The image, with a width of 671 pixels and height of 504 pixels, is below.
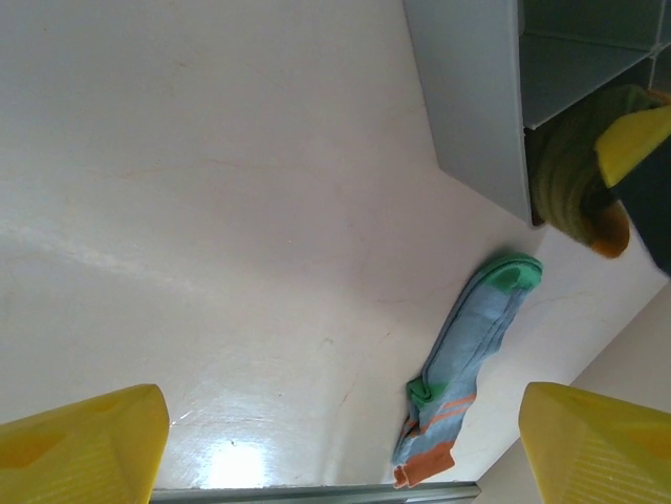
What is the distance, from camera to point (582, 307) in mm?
500

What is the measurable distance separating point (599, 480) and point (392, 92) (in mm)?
206

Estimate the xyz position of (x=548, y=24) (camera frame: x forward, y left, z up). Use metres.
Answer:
(0.227, -0.119, 0.126)

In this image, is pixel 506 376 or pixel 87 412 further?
pixel 506 376

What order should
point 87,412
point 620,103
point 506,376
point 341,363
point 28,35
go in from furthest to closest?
point 506,376 → point 341,363 → point 620,103 → point 28,35 → point 87,412

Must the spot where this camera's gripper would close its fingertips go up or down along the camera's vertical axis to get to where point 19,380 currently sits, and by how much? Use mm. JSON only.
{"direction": "down", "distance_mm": 34}

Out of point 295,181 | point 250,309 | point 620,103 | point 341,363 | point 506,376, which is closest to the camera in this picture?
point 620,103

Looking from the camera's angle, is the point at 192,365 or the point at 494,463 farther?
the point at 494,463

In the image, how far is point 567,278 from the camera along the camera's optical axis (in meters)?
0.442

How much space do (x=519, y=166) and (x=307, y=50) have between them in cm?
11.4

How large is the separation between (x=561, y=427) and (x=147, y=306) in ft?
0.698

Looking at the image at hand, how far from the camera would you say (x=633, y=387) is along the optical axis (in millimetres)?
606

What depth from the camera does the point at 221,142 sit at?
20.1 cm

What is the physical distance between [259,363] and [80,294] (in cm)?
12.9

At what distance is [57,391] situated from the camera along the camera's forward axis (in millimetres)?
233

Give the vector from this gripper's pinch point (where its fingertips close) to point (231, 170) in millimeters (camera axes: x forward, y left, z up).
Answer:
(118, 55, 76)

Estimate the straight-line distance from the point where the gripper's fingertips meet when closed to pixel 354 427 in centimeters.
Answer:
33.9

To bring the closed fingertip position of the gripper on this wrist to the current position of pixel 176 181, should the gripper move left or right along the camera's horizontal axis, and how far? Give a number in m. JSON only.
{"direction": "left", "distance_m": 0.080}

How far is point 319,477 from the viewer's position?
42.5 centimetres

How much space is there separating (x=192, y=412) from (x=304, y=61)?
0.241 m

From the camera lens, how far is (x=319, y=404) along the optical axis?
35.5 centimetres

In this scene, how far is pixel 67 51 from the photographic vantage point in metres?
0.157

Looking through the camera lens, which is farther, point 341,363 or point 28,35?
point 341,363

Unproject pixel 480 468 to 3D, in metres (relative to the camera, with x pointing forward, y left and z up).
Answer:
(0.648, -0.229, -0.344)

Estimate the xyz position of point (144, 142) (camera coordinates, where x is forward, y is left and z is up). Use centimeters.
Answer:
(18.6, 8.7, 4.9)

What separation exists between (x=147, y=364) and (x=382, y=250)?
169mm

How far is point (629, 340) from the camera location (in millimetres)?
625
